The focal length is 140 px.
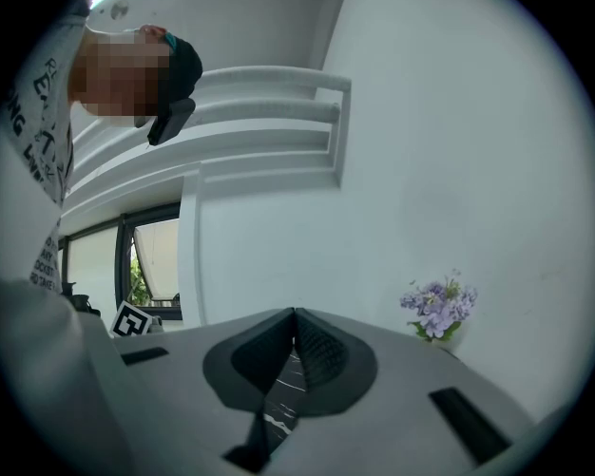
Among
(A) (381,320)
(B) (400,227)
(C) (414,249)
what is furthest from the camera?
(A) (381,320)

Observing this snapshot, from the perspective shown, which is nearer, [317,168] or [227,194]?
[227,194]

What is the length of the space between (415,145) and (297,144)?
0.889 meters

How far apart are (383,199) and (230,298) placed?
91.1cm

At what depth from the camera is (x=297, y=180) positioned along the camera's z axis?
939 mm

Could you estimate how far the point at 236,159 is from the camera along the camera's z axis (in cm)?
90.7

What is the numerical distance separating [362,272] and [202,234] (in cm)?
98.4

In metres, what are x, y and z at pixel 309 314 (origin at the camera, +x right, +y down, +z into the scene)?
(0.009, 0.055, 0.097)

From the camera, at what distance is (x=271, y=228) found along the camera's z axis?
82.3 centimetres

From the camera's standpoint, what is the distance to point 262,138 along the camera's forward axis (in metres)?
0.912

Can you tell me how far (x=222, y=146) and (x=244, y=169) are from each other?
0.933ft

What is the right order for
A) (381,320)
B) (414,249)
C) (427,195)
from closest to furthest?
(427,195), (414,249), (381,320)

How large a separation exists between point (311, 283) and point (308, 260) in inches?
5.11

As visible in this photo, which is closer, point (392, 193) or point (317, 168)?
point (392, 193)

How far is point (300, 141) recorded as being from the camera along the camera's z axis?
3.281ft

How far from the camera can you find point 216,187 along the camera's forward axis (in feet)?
2.725

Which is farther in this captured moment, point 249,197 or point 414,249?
point 249,197

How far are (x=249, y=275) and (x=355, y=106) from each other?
1117 mm

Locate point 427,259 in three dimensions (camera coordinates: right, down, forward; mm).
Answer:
(458, 79, 402)

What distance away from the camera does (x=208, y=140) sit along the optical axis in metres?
0.795

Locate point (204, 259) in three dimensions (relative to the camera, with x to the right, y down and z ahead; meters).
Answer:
(-0.518, 0.124, 0.715)

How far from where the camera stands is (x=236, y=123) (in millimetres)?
782

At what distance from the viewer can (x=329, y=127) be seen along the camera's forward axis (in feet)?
3.069
